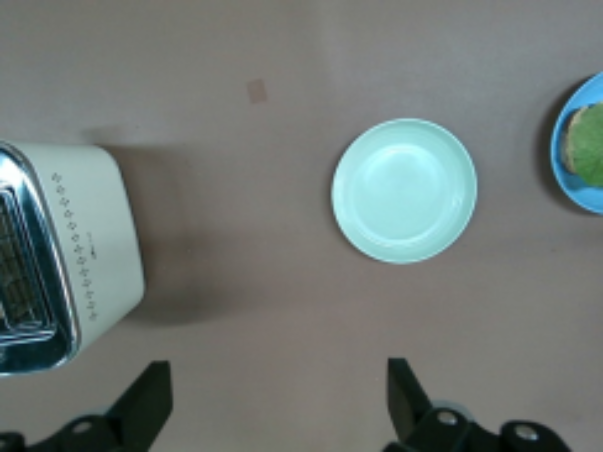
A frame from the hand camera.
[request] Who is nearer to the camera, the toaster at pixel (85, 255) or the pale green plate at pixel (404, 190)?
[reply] The toaster.
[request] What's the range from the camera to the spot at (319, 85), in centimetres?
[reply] 50.1 cm.
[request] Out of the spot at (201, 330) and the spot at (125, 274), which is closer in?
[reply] The spot at (125, 274).
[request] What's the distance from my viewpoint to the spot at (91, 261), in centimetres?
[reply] 41.9 cm.
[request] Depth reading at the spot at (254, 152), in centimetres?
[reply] 52.0 cm.
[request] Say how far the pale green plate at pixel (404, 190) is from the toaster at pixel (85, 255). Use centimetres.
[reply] 41.4 cm.
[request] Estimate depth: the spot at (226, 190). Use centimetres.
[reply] 53.2 cm.
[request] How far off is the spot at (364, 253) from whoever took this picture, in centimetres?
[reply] 54.6 cm.
